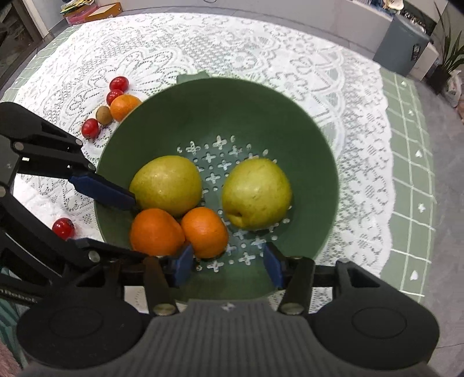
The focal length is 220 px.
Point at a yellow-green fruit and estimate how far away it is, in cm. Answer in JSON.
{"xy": [168, 184], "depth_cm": 17.9}
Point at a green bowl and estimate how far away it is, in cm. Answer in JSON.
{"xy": [232, 121], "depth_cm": 23.0}
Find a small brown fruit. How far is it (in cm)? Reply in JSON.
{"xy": [103, 117], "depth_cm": 26.0}
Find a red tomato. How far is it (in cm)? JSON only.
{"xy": [119, 83], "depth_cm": 27.9}
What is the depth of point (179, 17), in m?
0.389
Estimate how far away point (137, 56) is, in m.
0.331
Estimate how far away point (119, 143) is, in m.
0.180
